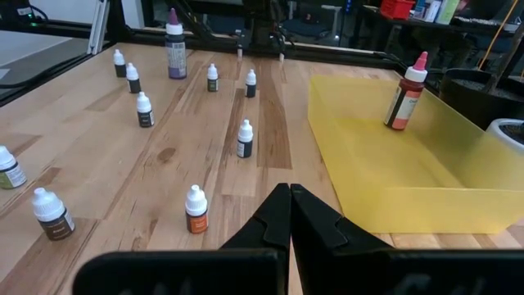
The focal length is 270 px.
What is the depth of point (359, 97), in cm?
43.6
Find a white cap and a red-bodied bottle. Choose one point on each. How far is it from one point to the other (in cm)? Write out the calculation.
White cap: pixel (195, 201), depth ~ 22.5 cm
Red-bodied bottle: pixel (410, 88), depth ~ 39.8 cm
Gap in the image plane ~ 31.3 cm
Depth gap = 39.8 - 22.5 = 17.3 cm
Distance = sqrt(gap in the image plane**2 + depth gap**2) = sqrt(31.3**2 + 17.3**2) = 35.8 cm
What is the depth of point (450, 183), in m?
0.331
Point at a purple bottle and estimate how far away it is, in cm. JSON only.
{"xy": [175, 45], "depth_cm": 48.6}
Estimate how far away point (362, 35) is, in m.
3.229
